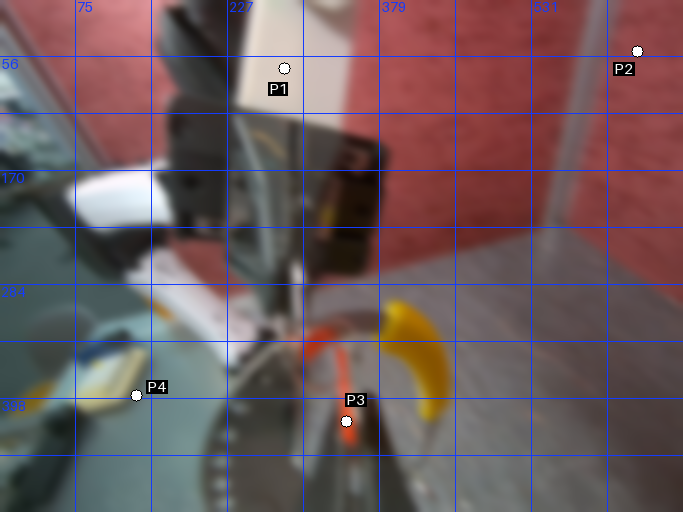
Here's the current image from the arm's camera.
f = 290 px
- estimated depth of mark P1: 0.12 m
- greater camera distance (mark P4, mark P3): mark P4
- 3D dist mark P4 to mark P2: 1.16 m
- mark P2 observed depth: 0.50 m
